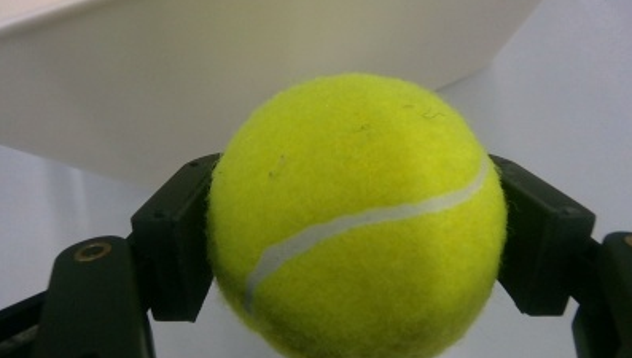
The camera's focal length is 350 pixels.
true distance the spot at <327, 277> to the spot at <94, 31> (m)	0.07
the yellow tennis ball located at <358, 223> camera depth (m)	0.06
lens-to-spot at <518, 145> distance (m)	0.20
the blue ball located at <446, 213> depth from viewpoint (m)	No blue ball in view
